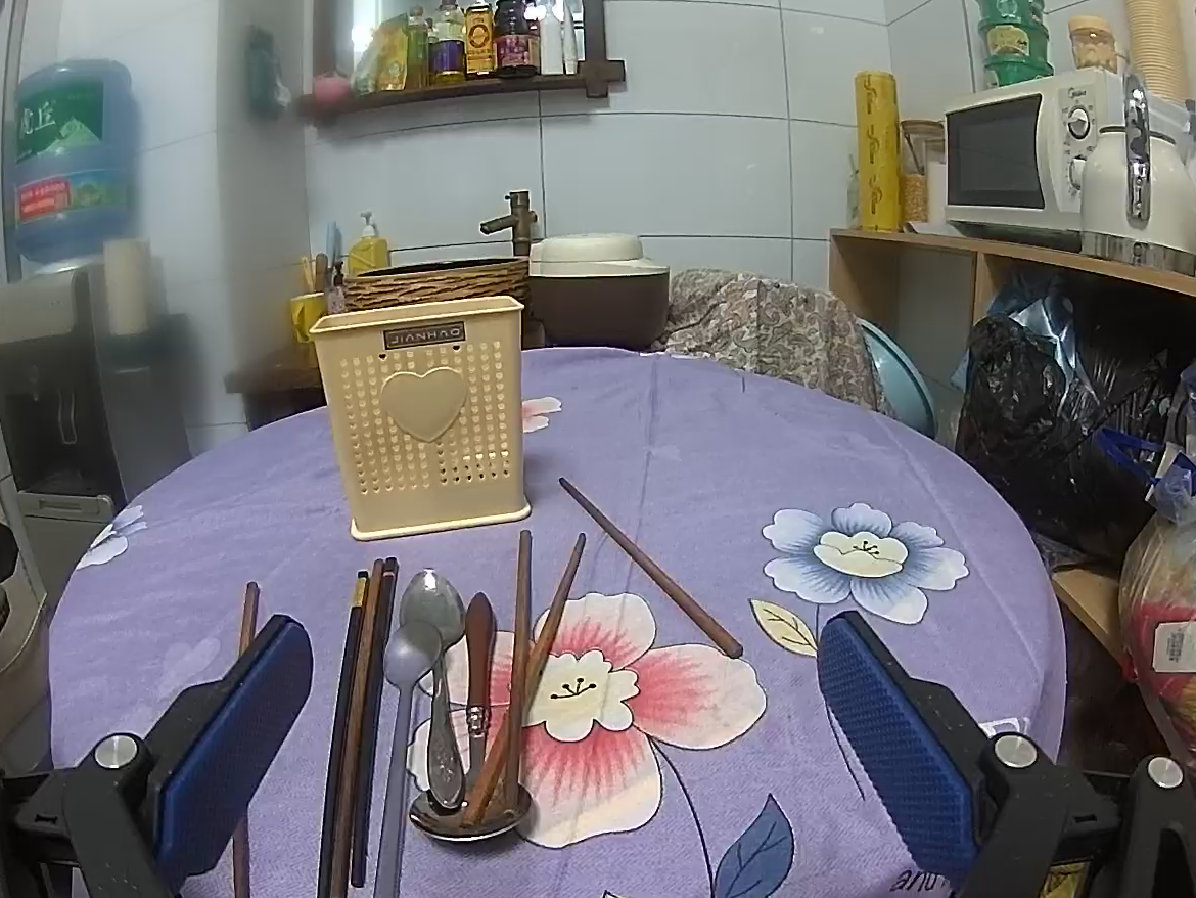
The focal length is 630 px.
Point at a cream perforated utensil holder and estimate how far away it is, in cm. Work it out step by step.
Location: (421, 386)
Edges: (332, 430), (520, 403)
Span in pixels = √((520 − 332)² + (430 − 403)²) = 190 px
Actual span ≈ 13.0 cm
Distance = focal length × actual span / span in pixels = 630 × 13.0 / 190 = 43.1 cm
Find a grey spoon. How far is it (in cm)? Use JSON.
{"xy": [416, 644], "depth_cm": 30.2}
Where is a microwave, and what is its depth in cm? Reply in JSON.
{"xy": [1023, 141], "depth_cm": 70.0}
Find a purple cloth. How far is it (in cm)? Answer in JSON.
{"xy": [768, 856], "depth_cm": 18.3}
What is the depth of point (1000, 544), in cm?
36.0
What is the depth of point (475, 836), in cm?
18.8
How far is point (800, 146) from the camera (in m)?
1.316
